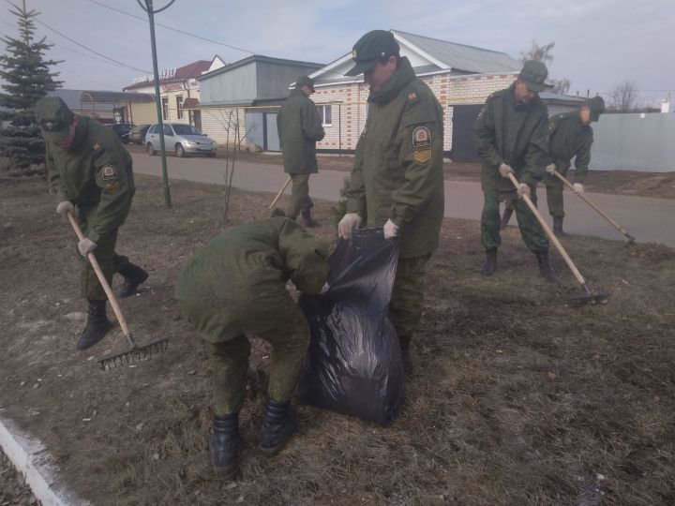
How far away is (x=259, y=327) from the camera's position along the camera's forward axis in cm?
205

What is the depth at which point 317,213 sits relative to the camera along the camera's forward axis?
7.98 metres

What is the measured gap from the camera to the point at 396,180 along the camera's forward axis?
9.07ft

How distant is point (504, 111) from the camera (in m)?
4.43

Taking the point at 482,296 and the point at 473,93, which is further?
the point at 473,93

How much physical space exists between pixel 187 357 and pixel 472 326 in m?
1.96

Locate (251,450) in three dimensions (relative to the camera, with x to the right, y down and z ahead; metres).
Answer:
(-0.40, 0.91, 2.30)

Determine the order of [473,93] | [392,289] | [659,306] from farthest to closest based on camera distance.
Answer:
[473,93], [659,306], [392,289]

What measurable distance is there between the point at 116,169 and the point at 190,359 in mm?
1396

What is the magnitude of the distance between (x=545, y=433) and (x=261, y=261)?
1563 mm

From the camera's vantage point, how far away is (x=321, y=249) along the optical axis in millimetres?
2098

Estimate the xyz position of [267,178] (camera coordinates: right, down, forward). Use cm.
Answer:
(-183, -195, 1305)

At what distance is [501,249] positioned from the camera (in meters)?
5.65

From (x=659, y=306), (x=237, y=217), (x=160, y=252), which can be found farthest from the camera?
(x=237, y=217)

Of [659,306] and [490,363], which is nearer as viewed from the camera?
[490,363]

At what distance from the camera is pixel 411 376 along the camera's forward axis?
9.42 feet

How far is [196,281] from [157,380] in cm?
128

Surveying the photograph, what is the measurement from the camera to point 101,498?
2082 mm

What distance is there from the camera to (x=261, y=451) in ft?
7.41

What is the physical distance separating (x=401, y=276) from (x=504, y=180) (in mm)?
2299

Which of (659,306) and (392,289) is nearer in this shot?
(392,289)

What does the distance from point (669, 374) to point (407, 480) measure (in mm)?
1802

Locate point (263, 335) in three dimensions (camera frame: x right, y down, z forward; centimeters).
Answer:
(-32, 36, 216)
